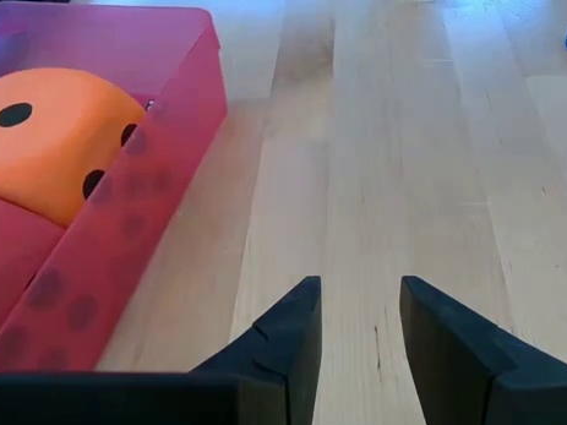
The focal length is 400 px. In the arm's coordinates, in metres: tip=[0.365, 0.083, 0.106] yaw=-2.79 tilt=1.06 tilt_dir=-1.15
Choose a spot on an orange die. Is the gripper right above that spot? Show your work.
Orange die: at (26, 142)
Where the gripper would land: (365, 397)
Error right in the picture ≈ -0.138 m
Error up in the picture ≈ 0.080 m
Picture right, in the arm's axes = (cos(yaw), sin(yaw)) = (cos(-2.79), sin(-2.79)) = (-0.939, -0.344)
Picture up, in the arm's axes = (-sin(yaw), cos(yaw)) = (0.344, -0.939)
Move = error right · picture right + error up · picture up = -0.138 · (-0.939, -0.344) + 0.080 · (0.344, -0.939) = (0.157, -0.028) m
New position = tip + move = (0.365, 0.083) + (0.157, -0.028) = (0.522, 0.055) m
Length of the move = √(0.157² + (-0.028)²) = 0.159 m
Lined up (within 0.02 m)? 0.159 ≥ 0.02, so no
